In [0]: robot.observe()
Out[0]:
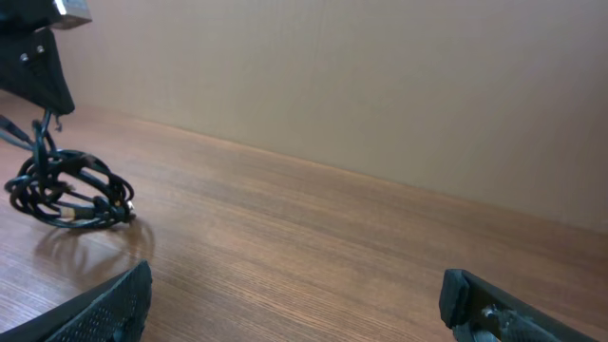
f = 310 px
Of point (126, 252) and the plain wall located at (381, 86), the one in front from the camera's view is point (126, 252).
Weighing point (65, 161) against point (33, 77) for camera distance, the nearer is point (33, 77).
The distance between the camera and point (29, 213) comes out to 35.7 cm.
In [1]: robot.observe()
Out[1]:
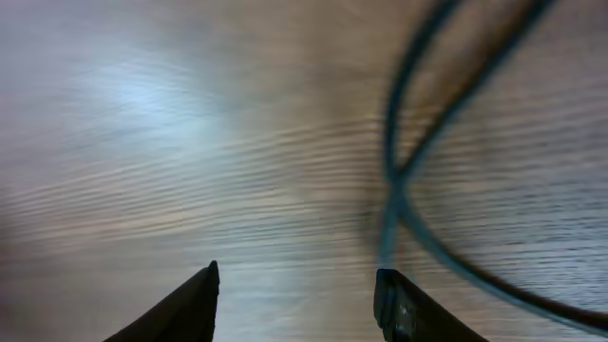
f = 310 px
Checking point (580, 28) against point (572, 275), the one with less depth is point (580, 28).
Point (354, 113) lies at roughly 11.9 cm from the camera.
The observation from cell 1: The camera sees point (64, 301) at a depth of 19.3 cm.
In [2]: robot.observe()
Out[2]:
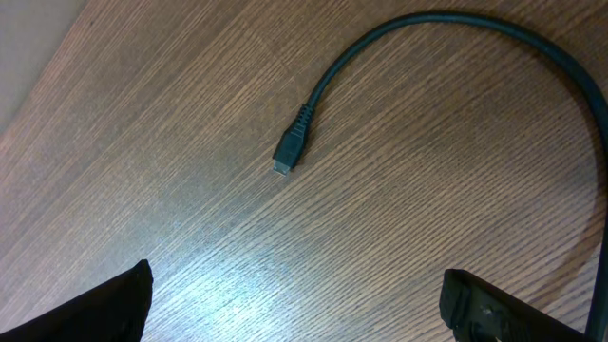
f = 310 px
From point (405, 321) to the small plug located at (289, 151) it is 11.8 cm.
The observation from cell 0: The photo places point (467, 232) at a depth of 47.9 cm.
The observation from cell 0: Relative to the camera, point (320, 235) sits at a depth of 42.9 cm.
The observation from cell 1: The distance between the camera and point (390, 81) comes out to 11.2 cm.
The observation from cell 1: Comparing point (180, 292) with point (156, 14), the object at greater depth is point (156, 14).
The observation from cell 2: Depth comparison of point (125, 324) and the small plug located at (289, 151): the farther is the small plug located at (289, 151).
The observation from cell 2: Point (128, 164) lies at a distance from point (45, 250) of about 13.7 cm.
